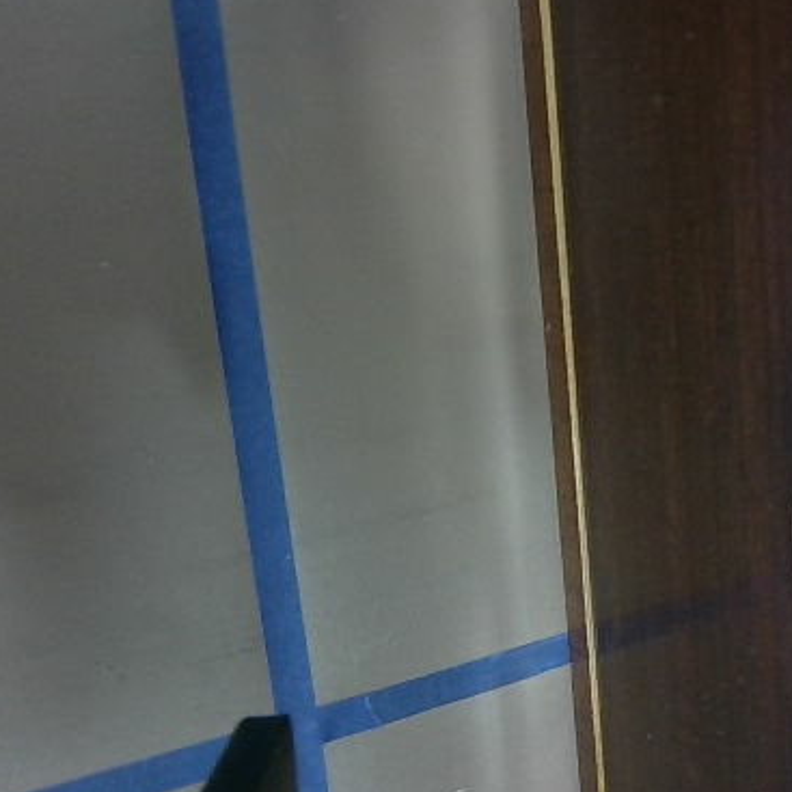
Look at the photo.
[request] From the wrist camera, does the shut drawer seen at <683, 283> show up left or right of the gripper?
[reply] right
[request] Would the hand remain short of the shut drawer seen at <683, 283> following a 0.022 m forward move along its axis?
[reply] Yes.
